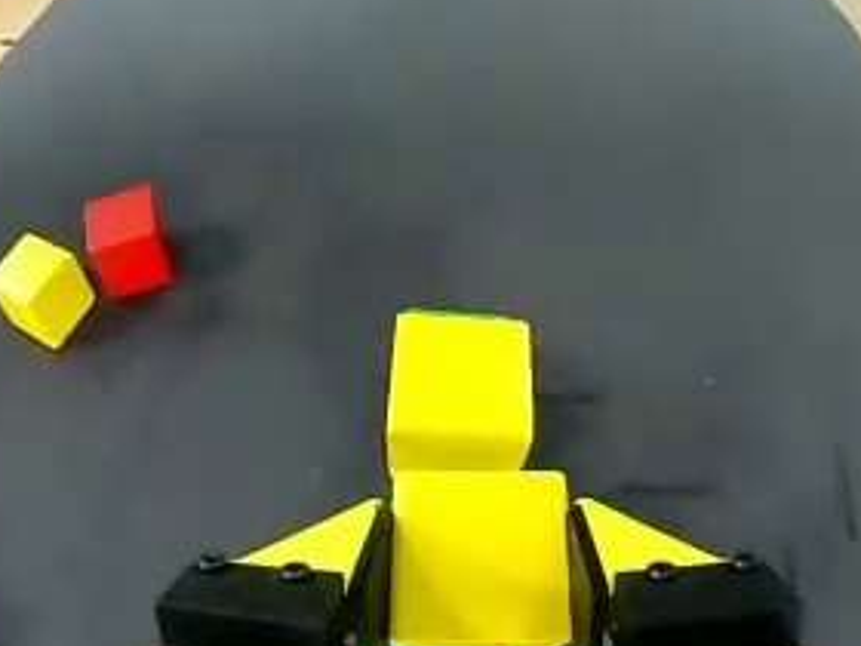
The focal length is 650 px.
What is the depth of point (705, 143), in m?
0.35
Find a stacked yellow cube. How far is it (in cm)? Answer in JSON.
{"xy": [465, 392], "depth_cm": 13.5}
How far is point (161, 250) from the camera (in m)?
0.24
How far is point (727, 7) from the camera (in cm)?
47.6
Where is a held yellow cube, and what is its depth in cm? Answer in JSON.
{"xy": [478, 555], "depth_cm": 9.9}
